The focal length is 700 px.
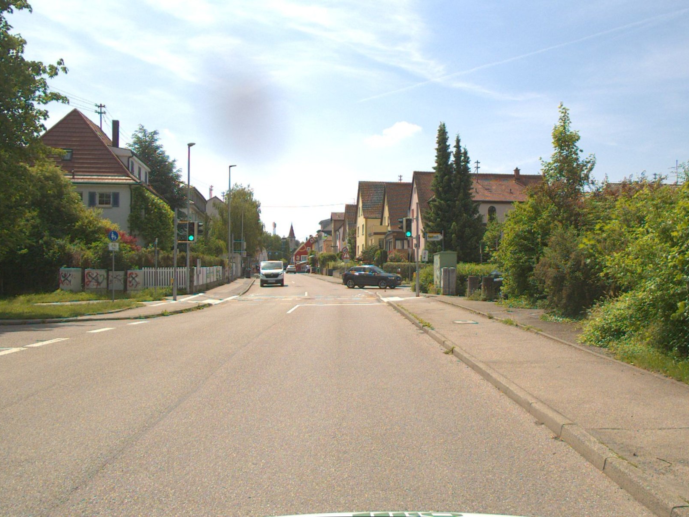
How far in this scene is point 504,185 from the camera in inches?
2897

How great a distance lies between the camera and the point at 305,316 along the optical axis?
22073mm

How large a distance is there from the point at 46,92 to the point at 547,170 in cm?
1783

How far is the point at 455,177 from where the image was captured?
58314mm

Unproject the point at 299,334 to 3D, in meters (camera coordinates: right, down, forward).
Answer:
(-0.98, 1.61, 15.42)

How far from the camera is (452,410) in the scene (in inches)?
279

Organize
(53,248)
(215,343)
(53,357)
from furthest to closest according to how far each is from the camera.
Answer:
(53,248) → (215,343) → (53,357)

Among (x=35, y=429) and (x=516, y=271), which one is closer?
(x=35, y=429)

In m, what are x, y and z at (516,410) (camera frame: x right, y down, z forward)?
(1.76, 1.48, 7.04)

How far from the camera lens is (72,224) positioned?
147ft

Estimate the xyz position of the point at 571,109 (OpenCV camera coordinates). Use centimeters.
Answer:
(838, -524, 2538)

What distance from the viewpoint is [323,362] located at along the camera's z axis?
10.9 m

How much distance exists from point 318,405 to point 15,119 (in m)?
18.2

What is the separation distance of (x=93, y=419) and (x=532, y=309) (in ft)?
47.2

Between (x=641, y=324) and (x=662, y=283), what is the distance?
1.01m

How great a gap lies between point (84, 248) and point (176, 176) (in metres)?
26.1

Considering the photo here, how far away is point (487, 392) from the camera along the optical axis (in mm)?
8181

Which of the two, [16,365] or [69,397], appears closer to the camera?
[69,397]

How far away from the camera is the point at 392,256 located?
67.1 meters

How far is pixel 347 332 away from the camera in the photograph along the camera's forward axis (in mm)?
15738

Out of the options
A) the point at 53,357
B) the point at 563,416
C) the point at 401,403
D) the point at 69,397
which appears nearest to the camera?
the point at 563,416

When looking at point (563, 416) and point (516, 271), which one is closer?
point (563, 416)

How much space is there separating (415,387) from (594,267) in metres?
8.50
